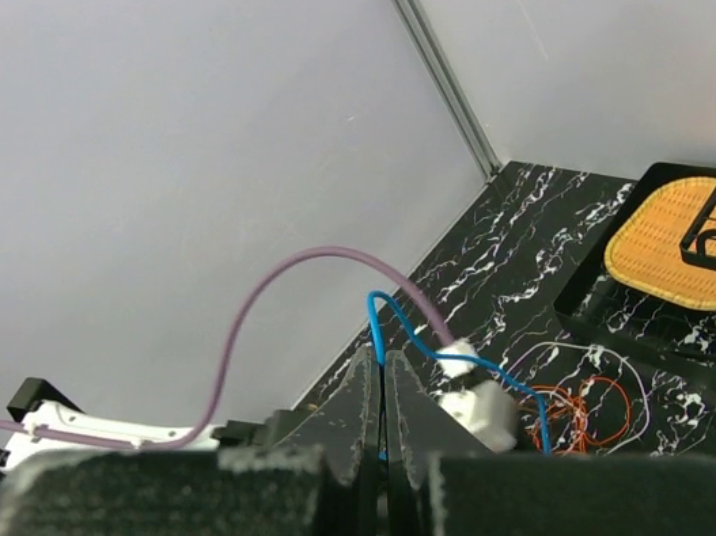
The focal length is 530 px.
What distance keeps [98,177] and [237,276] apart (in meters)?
0.25

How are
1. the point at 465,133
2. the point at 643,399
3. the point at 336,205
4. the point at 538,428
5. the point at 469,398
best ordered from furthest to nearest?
the point at 465,133 → the point at 336,205 → the point at 538,428 → the point at 643,399 → the point at 469,398

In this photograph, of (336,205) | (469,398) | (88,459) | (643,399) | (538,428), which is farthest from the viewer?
(336,205)

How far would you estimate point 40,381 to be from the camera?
47.4 centimetres

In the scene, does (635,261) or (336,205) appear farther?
(336,205)

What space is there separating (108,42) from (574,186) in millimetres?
742

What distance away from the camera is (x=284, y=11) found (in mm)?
806

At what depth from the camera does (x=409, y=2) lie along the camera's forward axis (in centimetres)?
89.0

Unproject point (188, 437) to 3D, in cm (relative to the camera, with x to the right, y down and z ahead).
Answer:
(-13.5, 13.5, 42.3)

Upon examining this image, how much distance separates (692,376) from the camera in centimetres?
56.9

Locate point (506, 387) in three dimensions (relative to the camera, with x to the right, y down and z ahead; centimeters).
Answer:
(20.8, 16.8, 72.9)

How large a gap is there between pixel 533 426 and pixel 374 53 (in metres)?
0.64

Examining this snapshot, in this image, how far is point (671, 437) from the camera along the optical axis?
1.862 ft

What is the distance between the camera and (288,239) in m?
0.92

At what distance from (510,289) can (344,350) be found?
0.36m

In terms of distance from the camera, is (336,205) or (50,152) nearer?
(50,152)

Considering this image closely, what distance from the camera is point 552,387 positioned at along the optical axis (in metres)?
0.69

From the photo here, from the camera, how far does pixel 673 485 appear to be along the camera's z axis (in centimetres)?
3.1

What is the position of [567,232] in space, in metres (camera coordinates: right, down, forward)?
(0.343, -0.058, 0.857)

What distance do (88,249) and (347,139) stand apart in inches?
17.21

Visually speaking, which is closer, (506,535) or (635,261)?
(506,535)

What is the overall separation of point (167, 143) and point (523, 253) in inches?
22.67

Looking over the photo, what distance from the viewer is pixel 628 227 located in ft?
2.35
